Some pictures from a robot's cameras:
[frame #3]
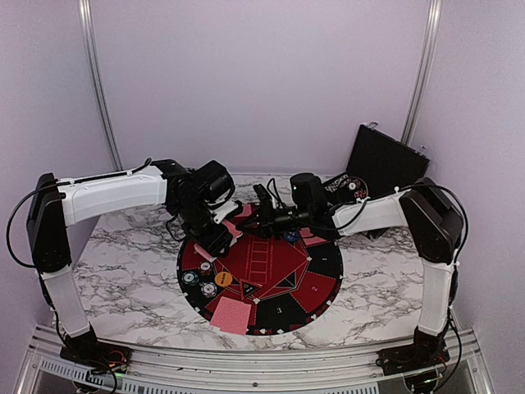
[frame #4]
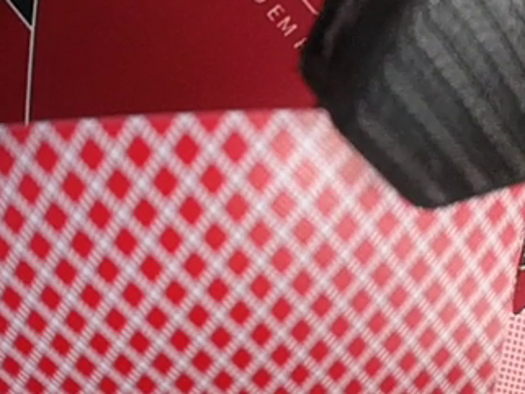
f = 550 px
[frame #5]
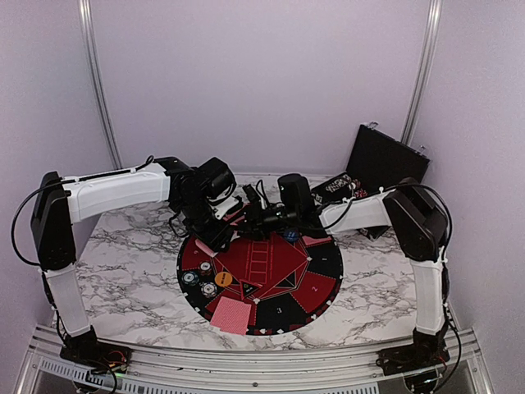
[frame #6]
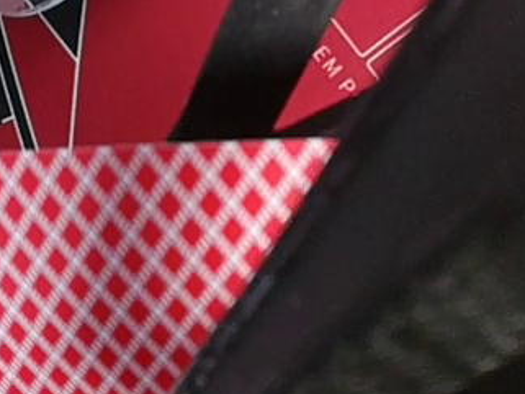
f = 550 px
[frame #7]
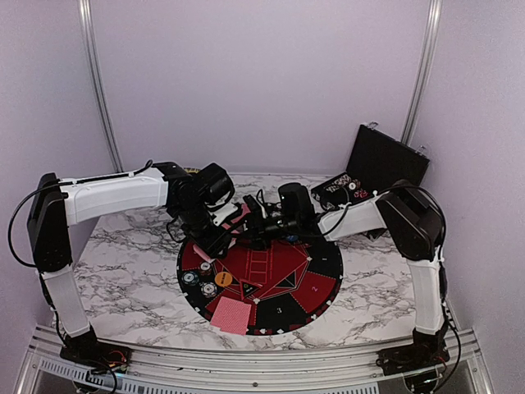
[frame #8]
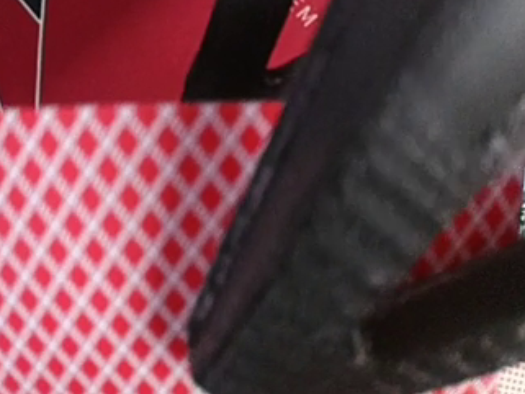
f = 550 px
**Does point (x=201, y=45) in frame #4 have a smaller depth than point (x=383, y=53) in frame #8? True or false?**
false

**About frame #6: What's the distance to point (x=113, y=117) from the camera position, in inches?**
7.2 inches

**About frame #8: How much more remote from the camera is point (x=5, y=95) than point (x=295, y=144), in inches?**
5.3 inches

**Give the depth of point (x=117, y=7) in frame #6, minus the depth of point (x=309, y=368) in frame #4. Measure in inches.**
4.8 inches

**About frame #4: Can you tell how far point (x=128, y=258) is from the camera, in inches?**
2.0 inches

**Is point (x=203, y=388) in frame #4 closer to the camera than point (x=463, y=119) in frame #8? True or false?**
false

